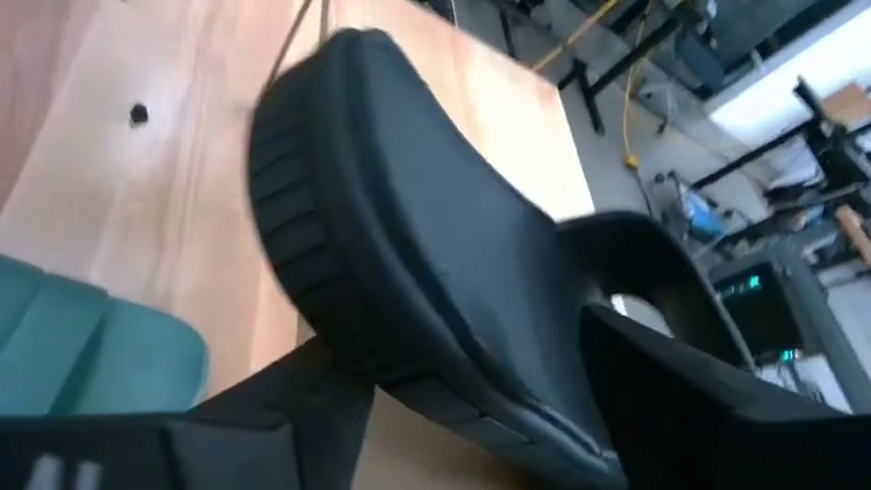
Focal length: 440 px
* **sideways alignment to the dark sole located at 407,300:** 0.6 in left.
